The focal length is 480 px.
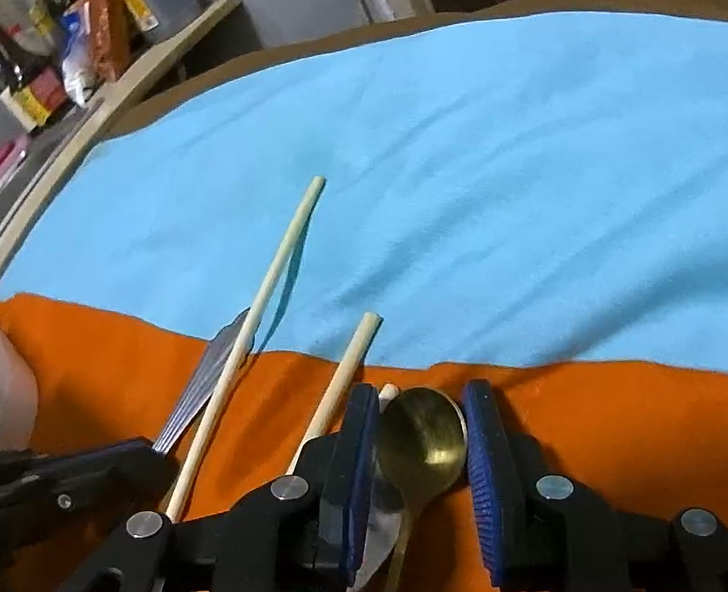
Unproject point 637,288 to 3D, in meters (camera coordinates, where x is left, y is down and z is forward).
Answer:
(-0.069, -0.001, 0.107)

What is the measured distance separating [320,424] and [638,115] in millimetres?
136

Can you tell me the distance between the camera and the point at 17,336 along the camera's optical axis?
0.246 m

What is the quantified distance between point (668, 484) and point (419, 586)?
6.3 cm

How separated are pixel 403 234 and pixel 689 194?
8.9cm

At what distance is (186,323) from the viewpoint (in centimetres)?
18.5

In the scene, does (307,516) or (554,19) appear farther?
(554,19)

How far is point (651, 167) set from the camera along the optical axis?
0.385ft

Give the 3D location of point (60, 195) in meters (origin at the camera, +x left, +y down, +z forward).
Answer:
(0.245, -0.076, 0.321)

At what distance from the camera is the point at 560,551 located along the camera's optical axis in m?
0.063

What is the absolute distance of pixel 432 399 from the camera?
118 millimetres

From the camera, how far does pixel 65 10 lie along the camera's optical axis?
61.7 centimetres

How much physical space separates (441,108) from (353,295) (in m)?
0.077

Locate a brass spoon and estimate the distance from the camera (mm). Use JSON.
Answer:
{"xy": [422, 439], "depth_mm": 117}

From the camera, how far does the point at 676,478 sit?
8.6 cm

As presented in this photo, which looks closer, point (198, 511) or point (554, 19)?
point (198, 511)

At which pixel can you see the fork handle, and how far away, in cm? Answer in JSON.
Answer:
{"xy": [203, 384], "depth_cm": 16.1}

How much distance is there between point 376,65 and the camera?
19.0 centimetres

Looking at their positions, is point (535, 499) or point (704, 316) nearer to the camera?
point (535, 499)
